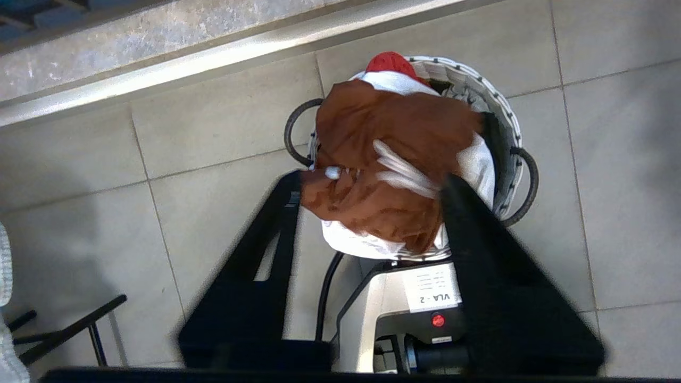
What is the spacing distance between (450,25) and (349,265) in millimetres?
722

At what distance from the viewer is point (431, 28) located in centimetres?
89.8

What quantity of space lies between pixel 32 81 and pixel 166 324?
81.6 centimetres

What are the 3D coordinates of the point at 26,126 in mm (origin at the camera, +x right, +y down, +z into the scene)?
(-1020, -223, 1138)

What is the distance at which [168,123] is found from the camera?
3.547ft

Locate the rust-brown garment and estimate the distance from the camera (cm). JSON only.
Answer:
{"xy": [393, 160], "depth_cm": 50.5}

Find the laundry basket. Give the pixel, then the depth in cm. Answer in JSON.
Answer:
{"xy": [503, 114], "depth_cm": 58.8}

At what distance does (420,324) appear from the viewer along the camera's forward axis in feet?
2.459

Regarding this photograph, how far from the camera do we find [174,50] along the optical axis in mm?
752

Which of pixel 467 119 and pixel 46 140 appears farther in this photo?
pixel 46 140

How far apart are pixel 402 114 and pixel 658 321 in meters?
0.990

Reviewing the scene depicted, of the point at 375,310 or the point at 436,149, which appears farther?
the point at 375,310

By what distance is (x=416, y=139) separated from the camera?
0.496 metres

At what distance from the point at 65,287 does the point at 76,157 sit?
48.2 centimetres

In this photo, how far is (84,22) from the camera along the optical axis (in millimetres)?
738

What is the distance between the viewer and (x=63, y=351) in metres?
1.291

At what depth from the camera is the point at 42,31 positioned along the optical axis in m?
0.744

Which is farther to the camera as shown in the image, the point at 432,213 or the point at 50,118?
the point at 50,118

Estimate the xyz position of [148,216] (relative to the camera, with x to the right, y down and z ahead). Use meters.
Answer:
(-0.626, 0.073, 1.144)
